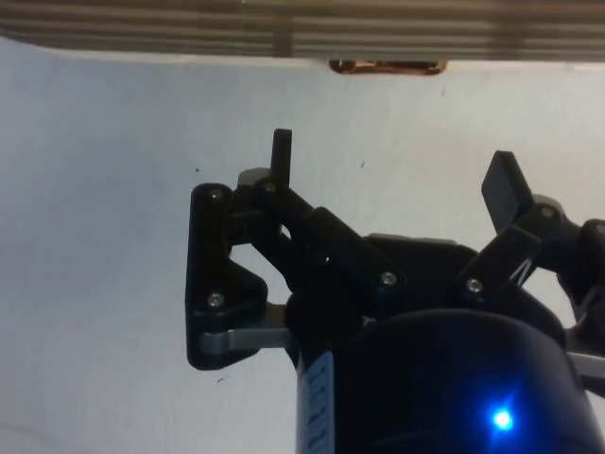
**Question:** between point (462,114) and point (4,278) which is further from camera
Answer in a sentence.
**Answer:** Given point (462,114) and point (4,278), the farther one from the lens is point (4,278).

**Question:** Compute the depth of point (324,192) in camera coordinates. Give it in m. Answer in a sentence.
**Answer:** The camera is separated from point (324,192) by 0.419 metres.

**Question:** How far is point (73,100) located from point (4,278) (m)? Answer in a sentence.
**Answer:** As the crow flies, point (73,100) to point (4,278) is 0.170 metres.

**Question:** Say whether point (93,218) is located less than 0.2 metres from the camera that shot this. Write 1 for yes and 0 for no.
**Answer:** 0

